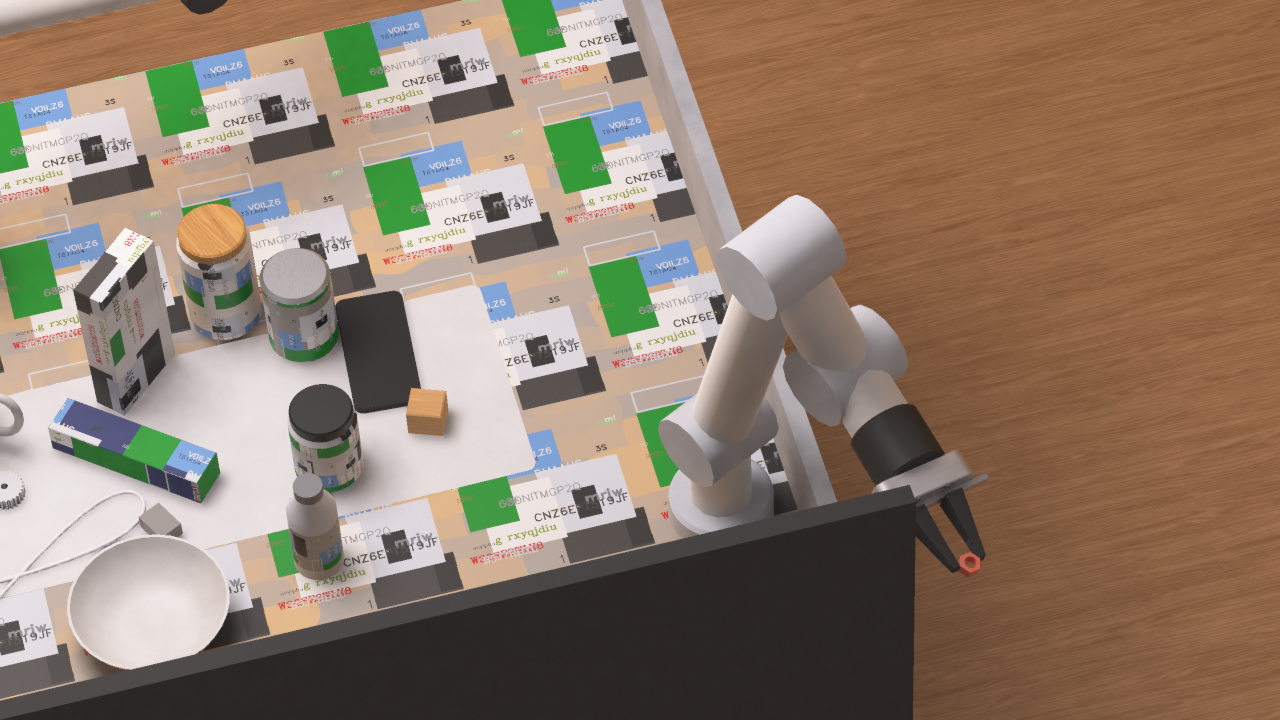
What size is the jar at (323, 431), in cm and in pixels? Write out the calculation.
Actual span ≈ 11.6 cm
Opposite edges: (317, 384), (332, 491)
Span in pixels = sqrt((332 - 317)^2 + (491 - 384)^2) = 108 px
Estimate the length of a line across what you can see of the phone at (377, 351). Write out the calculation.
Actual span ≈ 7.1 cm
Opposite edges: (345, 358), (411, 345)
Span in pixels = sqrt((411 - 345)^2 + (358 - 345)^2) = 67 px
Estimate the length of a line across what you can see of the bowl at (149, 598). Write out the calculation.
Actual span ≈ 16.4 cm
Opposite edges: (68, 618), (226, 581)
Span in pixels = sqrt((226 - 68)^2 + (618 - 581)^2) = 162 px
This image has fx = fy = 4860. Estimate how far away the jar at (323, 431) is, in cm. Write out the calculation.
Distance = focal length * actual span / span in pixels = 4860 * 11.6 / 108 = 522.0 cm
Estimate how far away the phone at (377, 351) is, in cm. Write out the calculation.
Distance = focal length * actual span / span in pixels = 4860 * 7.1 / 67 = 515.0 cm
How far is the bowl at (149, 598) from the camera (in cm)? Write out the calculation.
Distance = focal length * actual span / span in pixels = 4860 * 16.4 / 162 = 492.0 cm
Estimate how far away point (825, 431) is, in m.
5.922
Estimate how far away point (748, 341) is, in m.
4.644
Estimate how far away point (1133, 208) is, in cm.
611.1
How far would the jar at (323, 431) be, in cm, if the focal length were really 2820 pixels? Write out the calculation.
Distance = focal length * actual span / span in pixels = 2820 * 11.6 / 108 = 302.9 cm
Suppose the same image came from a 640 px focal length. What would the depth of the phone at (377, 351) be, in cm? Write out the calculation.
Distance = focal length * actual span / span in pixels = 640 * 7.1 / 67 = 67.8 cm
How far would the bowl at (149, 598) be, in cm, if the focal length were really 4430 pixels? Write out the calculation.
Distance = focal length * actual span / span in pixels = 4430 * 16.4 / 162 = 448.5 cm
